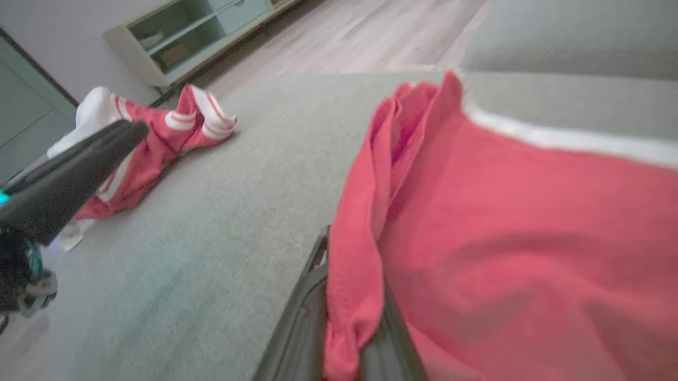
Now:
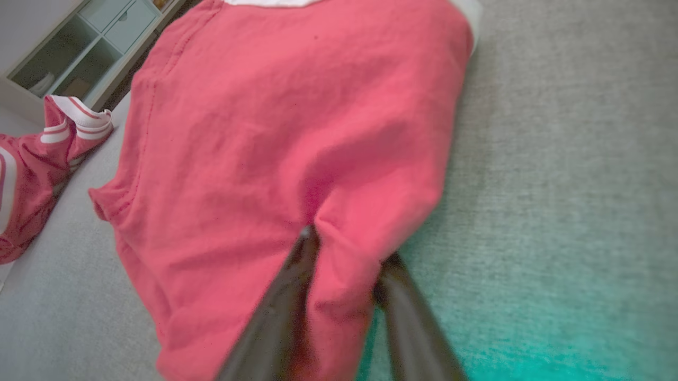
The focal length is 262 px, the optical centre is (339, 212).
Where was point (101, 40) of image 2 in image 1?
[214, 18]
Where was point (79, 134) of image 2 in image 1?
[204, 130]
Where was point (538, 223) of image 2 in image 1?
out of view
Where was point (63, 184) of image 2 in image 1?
[167, 165]
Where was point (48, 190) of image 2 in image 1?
[157, 169]
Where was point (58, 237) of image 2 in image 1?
[159, 225]
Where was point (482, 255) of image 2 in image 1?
out of view
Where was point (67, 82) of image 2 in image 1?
[172, 44]
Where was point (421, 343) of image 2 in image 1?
out of view
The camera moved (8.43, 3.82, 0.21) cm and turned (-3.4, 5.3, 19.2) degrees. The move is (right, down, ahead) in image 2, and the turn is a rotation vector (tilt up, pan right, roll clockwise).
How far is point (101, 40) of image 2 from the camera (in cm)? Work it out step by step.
In image 1: (214, 18)
Lens distortion: too large to triangulate
Estimated depth ≈ 152.6 cm
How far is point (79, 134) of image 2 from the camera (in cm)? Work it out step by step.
In image 1: (204, 130)
Lens distortion: too large to triangulate
Estimated depth ≈ 29.3 cm
